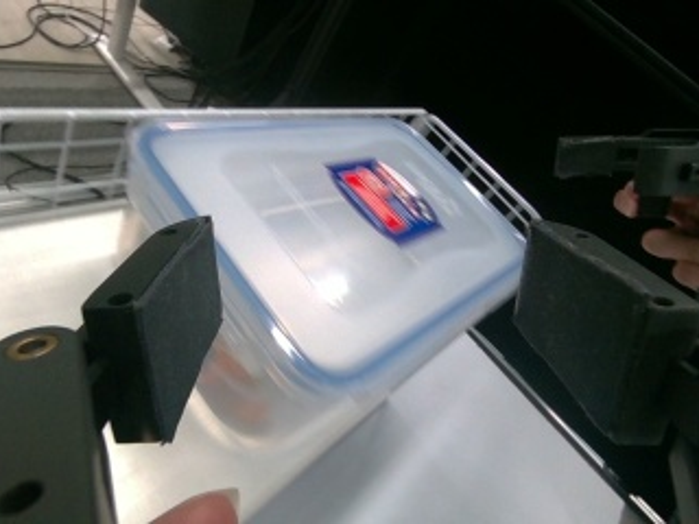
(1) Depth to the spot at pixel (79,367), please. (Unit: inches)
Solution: 2.5
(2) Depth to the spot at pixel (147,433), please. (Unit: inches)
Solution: 3.1
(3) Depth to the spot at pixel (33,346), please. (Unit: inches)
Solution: 2.8
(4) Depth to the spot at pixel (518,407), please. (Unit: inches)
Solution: 24.9
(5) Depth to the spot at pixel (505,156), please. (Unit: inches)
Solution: 42.9
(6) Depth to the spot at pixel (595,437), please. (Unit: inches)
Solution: 26.1
